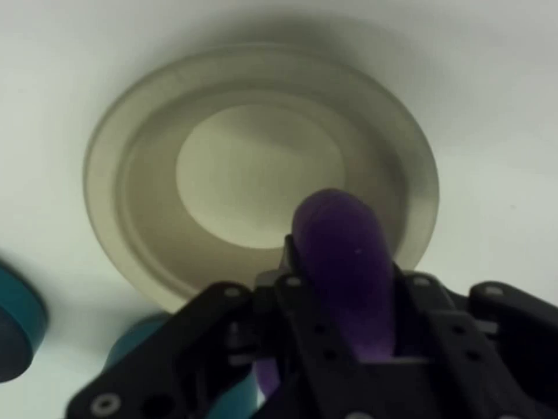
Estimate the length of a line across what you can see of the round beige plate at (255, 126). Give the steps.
True span ~ 14.6 cm
Opposite edges: (86, 199), (424, 139)
Span in pixels = sqrt((424 - 86)**2 + (199 - 139)**2) = 343 px
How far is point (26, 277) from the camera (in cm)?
28.4
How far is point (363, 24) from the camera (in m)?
0.176
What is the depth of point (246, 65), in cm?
15.2
